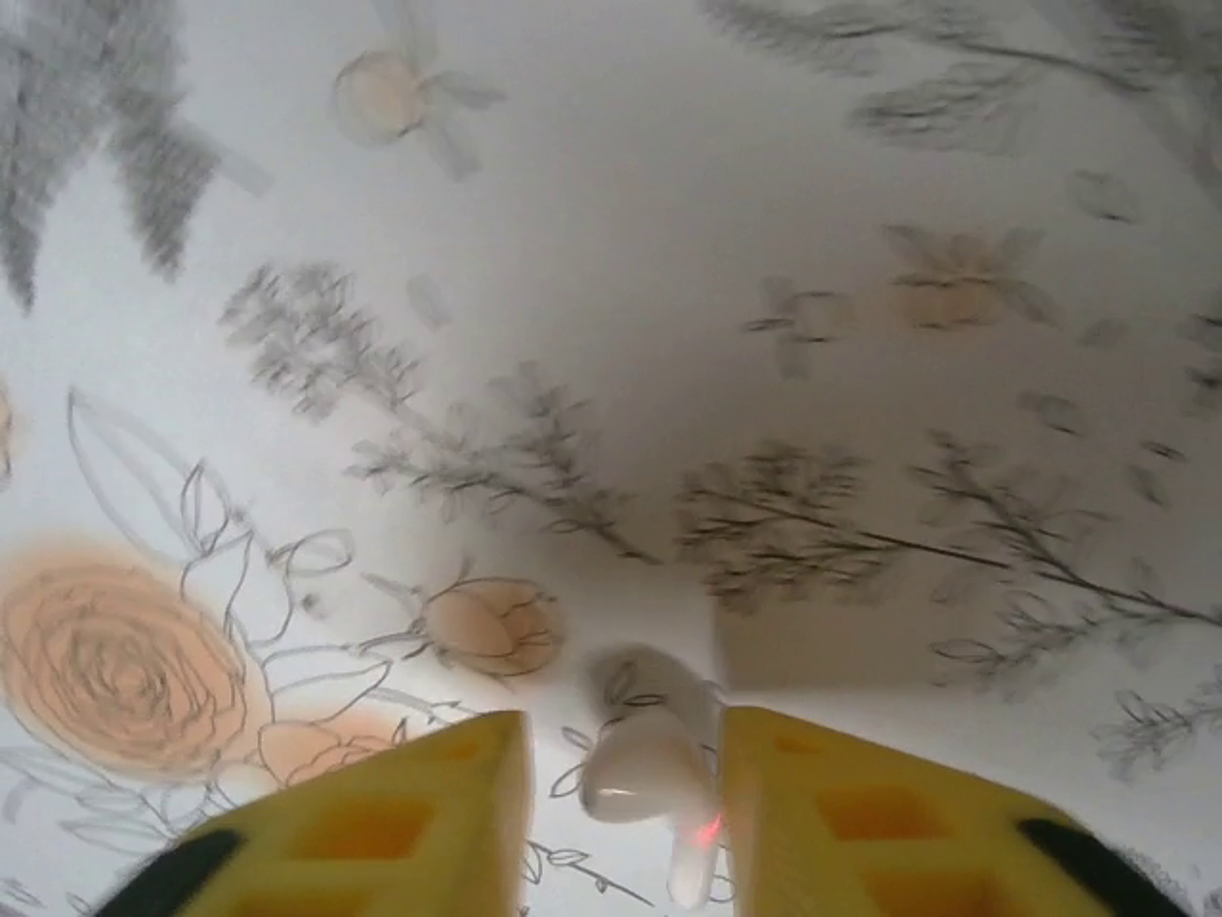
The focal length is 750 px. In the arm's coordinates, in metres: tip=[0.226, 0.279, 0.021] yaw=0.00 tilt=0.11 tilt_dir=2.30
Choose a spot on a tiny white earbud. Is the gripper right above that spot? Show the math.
Tiny white earbud: at (650, 774)
Spot straight below the gripper: (630, 688)
Offset right in the picture ≈ 0.003 m
Offset up in the picture ≈ -0.009 m
Picture right, in the arm's axes = (cos(yaw), sin(yaw)) = (cos(0.00), sin(0.00)) = (1.000, 0.000)
Picture up, in the arm's axes = (-sin(yaw), cos(yaw)) = (0.000, 1.000)
Move = offset right × picture right + offset up × picture up = 0.003 × (1.000, 0.000) + (-0.009) × (0.000, 1.000) = (0.003, -0.009) m
Goal = tip + move = (0.226, 0.279) + (0.003, -0.009) = (0.229, 0.270) m
Length of the move = √(0.003² + (-0.009)²) = 0.009 m
Lined up (within 0.02 m)? 0.009 < 0.02, so yes
